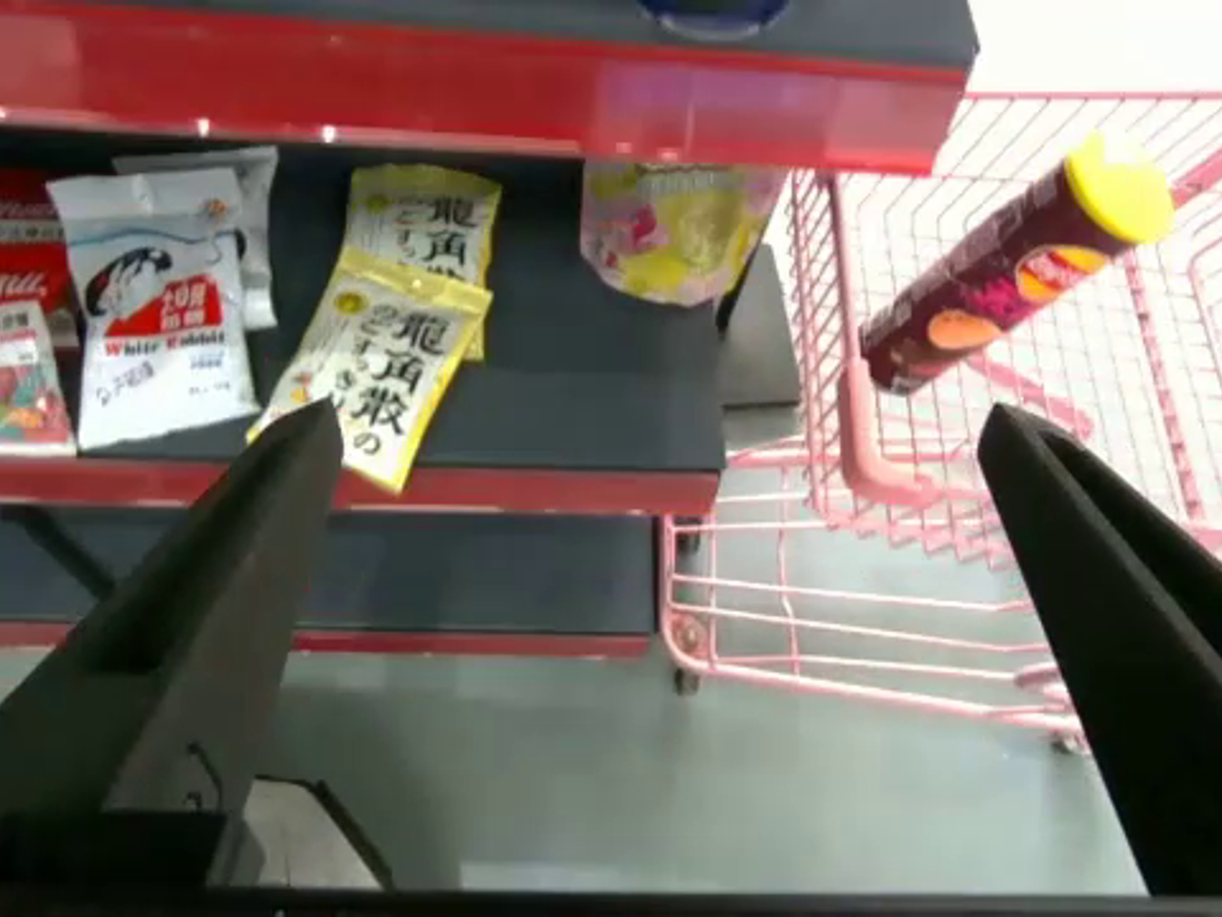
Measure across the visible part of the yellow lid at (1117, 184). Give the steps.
Actual size ≈ 6.7 cm
Endpoints: (1082, 143), (1163, 237)
Size in pixels = √((1163 − 1082)² + (237 − 143)²) = 124 px
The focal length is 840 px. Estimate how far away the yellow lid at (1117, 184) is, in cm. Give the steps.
Depth = focal length × actual size / size in pixels = 840 × 6.7 / 124 = 45.4 cm
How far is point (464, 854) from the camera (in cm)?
102.8
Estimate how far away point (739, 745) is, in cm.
109.9
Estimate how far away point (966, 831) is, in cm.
109.2
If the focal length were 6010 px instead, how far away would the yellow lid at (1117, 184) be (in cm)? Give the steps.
Depth = focal length × actual size / size in pixels = 6010 × 6.7 / 124 = 324.7 cm
